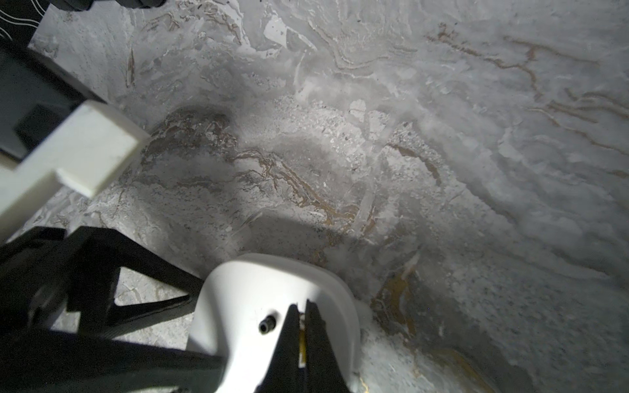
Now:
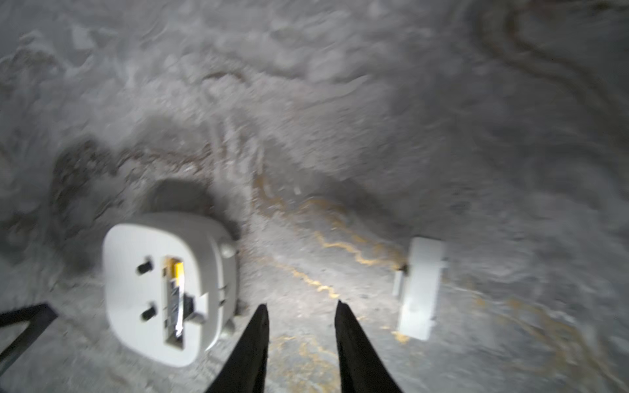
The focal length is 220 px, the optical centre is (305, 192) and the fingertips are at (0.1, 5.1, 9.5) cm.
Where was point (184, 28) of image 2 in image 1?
[393, 88]
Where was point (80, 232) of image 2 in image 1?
[155, 185]
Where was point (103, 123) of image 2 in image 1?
[247, 110]
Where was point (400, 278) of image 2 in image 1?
out of view
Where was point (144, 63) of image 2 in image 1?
[329, 90]
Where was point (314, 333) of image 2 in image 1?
out of view
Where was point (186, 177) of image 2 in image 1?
[309, 219]
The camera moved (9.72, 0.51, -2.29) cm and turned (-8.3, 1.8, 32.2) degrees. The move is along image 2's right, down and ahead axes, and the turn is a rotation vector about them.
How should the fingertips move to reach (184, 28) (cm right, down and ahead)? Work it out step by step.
Match in image 1: (393, 88)
Lens distortion: small
Corrected for the turn = (393, 88) rotated by (8.3, -1.8, -32.2) degrees = (310, 15)
Shift in x = 310 − 184 = 126 px
Pixels from centre = 310 − 305 = 5 px
Depth = (focal length × move right − pixels from centre × move ahead) ÷ shift = (220 × 9.72 − 5 × (-2.29)) ÷ 126 = (2138.4 − (-11.45)) ÷ 126 = 2149.85 ÷ 126 = 17.1 cm
Right of the camera ≈ -9.3 cm
Down from the camera ≈ -12.0 cm
From the fingertips = (right, down, depth) − fingertips = (-9.3, -12.0, 17.1) − (0.1, 5.1, 9.5) = (-9.4, -17.1, 7.6) cm
Between the fingers? no
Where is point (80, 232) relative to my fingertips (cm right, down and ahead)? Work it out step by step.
Match in image 1: (155, 185)
Lens distortion: small
Corrected for the turn = (155, 185) rotated by (8.3, -1.8, -32.2) degrees = (158, 238)
Shift in x = 158 − 80 = 78 px
Pixels from centre = 158 − 305 = -147 px
Depth = (focal length × move right − pixels from centre × move ahead) ÷ shift = (220 × 9.72 − (-147) × (-2.29)) ÷ 78 = (2138.4 − 336.63) ÷ 78 = 1801.77 ÷ 78 = 23.1 cm
Right of the camera ≈ -23.6 cm
Down from the camera ≈ 3.9 cm
From the fingertips = (right, down, depth) − fingertips = (-23.6, 3.9, 23.1) − (0.1, 5.1, 9.5) = (-23.7, -1.2, 13.6) cm
Between the fingers? no
